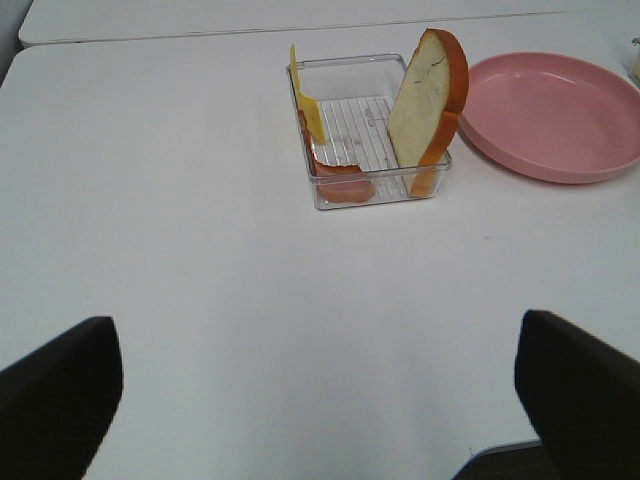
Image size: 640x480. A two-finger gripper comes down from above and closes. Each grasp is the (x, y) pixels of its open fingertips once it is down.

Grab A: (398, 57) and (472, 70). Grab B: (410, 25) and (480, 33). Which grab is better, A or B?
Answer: A

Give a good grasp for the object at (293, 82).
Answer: [[397, 57], [477, 76]]

